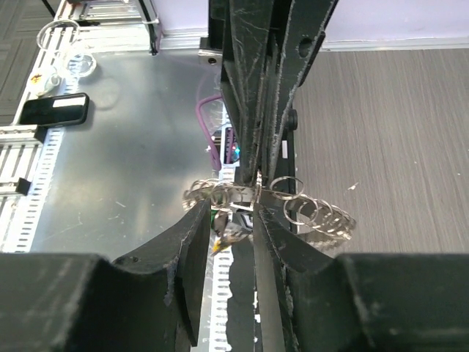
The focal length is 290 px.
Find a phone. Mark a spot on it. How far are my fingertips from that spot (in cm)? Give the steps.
Where the fingertips would meet: pixel (230, 210), depth ≈ 14.9 cm
Phone: pixel (55, 110), depth ≈ 60.5 cm
Ahead = object depth − fingertip depth = 60.5 − 14.9 = 45.6 cm
Right of the fingertips ≈ -38.1 cm
Down from the fingertips ≈ -15.7 cm
Total distance = √(ahead² + right² + down²) = √(45.6² + (-38.1)² + (-15.7)²) = 61.5 cm
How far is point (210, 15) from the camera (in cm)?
16.5
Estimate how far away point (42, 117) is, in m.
0.600
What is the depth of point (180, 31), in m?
0.670
